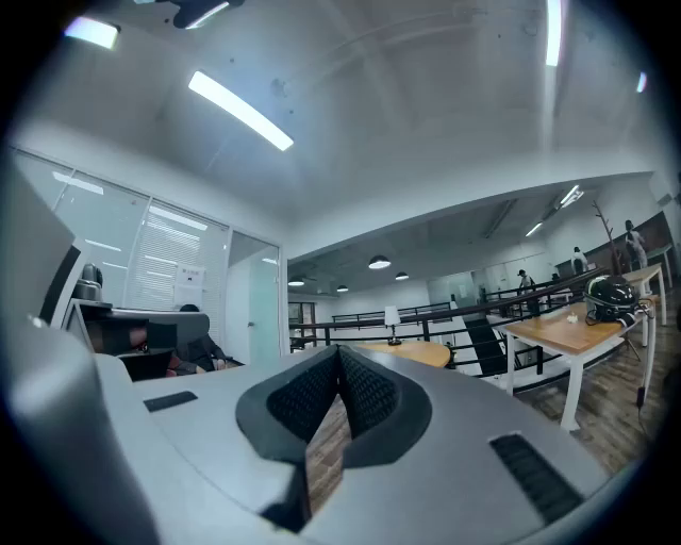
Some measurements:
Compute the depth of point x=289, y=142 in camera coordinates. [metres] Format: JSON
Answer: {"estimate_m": 1.35}
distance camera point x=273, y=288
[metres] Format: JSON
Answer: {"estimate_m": 2.48}
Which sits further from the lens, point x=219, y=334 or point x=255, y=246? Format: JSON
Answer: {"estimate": "point x=255, y=246"}
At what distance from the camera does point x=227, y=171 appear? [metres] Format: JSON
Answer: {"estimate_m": 1.94}
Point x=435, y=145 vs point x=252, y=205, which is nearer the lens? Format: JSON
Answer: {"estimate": "point x=435, y=145"}
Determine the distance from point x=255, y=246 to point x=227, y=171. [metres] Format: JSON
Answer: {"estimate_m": 1.27}
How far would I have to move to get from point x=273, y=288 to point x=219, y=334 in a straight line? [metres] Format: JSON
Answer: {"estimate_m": 1.11}
